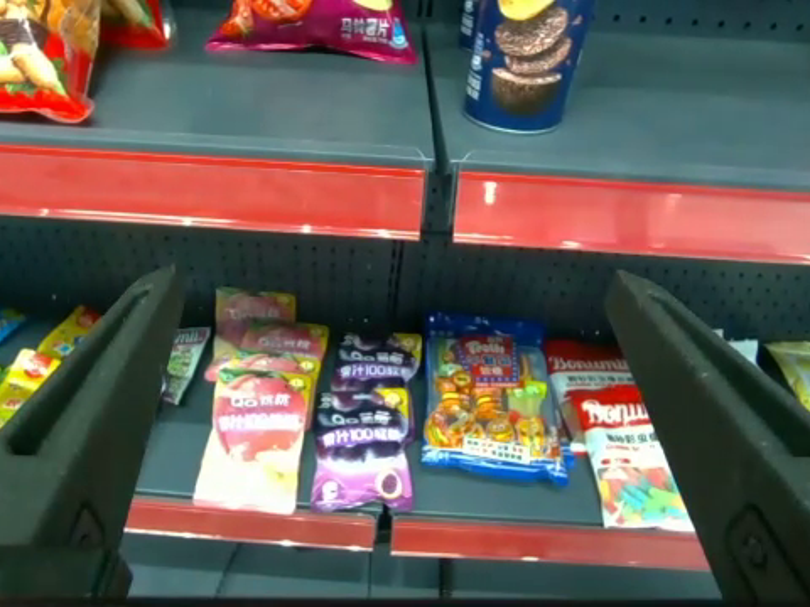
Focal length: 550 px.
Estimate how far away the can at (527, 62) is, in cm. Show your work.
Real size ≈ 6.1 cm
Endpoints: (472, 54), (574, 69)
Size in the image = √((574 - 472)² + (69 - 54)²) = 103 px
Distance from the camera = focal length · real size / size in the image = 550 · 6.1 / 103 = 32.6 cm
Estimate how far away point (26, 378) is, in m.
0.700
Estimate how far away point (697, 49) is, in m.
0.503
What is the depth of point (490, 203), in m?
0.306
